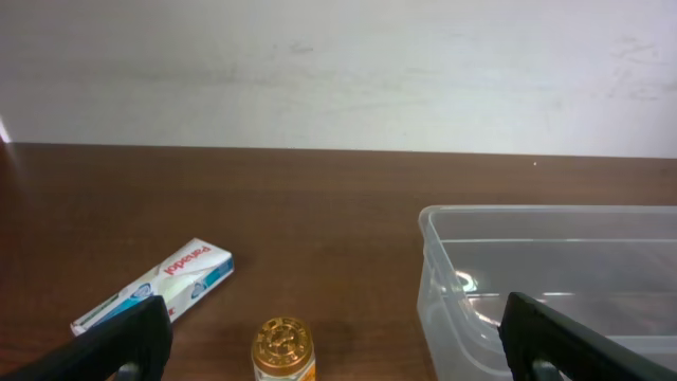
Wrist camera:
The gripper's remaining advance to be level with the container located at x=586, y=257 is 185mm.
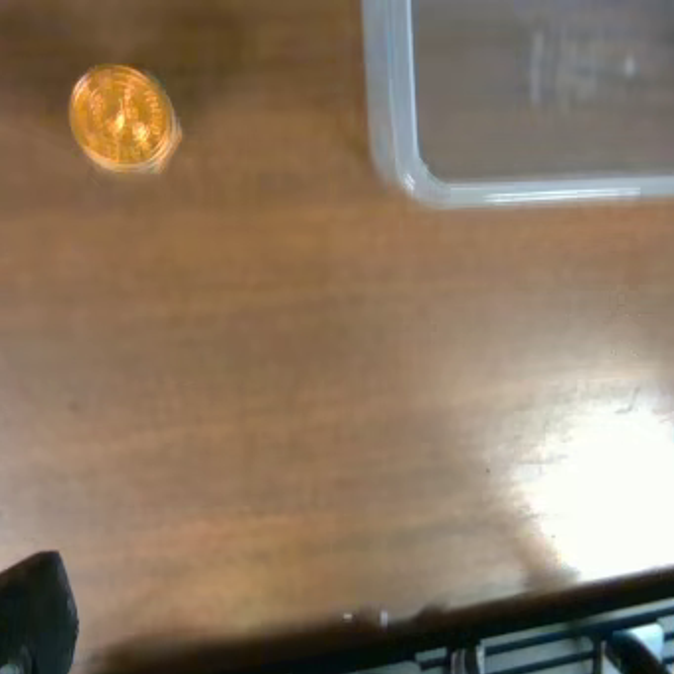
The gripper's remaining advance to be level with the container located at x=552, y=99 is 309mm.
